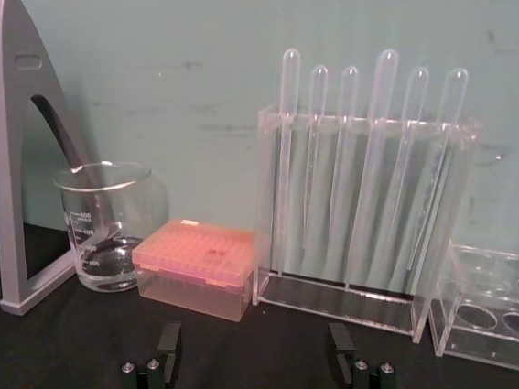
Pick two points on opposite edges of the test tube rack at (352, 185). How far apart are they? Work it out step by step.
Real size ≈ 23.9 cm
Opposite edges: (323, 315), (385, 50)
Size in the image = √((385 − 323)² + (315 − 50)²) = 272 px
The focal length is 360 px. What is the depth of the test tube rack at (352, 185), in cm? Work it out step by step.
Distance = focal length × real size / size in the image = 360 × 23.9 / 272 = 31.6 cm
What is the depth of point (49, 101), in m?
0.341
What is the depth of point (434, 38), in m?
0.279
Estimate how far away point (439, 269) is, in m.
0.296
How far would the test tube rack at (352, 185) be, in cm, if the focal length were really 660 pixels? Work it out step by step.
Distance = focal length × real size / size in the image = 660 × 23.9 / 272 = 58.0 cm
